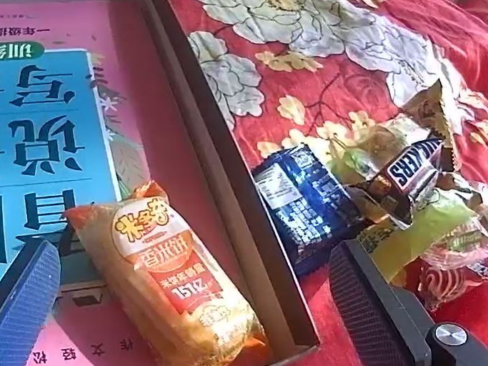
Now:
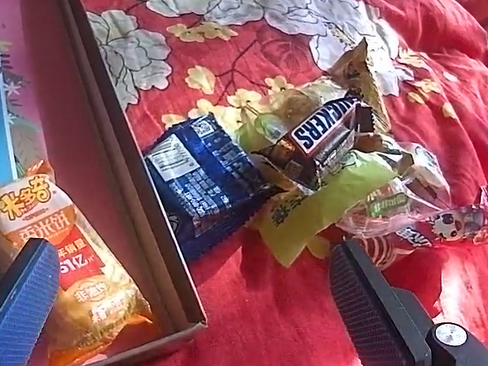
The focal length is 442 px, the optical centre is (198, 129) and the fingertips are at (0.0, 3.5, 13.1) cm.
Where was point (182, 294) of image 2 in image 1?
[291, 319]
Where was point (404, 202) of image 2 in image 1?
[479, 239]
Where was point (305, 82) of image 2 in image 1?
[386, 119]
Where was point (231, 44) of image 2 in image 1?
[317, 76]
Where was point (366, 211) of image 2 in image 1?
[445, 245]
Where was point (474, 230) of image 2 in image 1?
out of view
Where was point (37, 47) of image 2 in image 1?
[130, 63]
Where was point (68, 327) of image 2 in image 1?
[188, 350]
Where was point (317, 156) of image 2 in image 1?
[410, 192]
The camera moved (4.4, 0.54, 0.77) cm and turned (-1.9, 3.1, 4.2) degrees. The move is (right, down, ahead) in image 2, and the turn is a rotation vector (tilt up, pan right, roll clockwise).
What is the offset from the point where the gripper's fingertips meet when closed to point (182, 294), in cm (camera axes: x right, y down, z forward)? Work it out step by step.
Match in image 1: (291, 319)
Lens distortion: too large to triangulate
Depth ≈ 17.2 cm
Right of the camera ≈ -0.6 cm
Down from the camera ≈ 6.8 cm
Offset = (right, down, depth) − fingertips = (-0.6, 6.8, 17.2) − (0.0, 3.5, 13.1) = (-0.6, 3.3, 4.1) cm
Would the fingertips close on that exact spot? no
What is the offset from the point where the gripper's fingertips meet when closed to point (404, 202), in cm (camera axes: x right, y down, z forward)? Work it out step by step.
Match in image 1: (479, 239)
Lens distortion: too large to triangulate
Depth ≈ 20.8 cm
Right of the camera ≈ 10.6 cm
Down from the camera ≈ 3.8 cm
Offset = (right, down, depth) − fingertips = (10.6, 3.8, 20.8) − (0.0, 3.5, 13.1) = (10.6, 0.3, 7.7) cm
Would the fingertips close on that exact spot? no
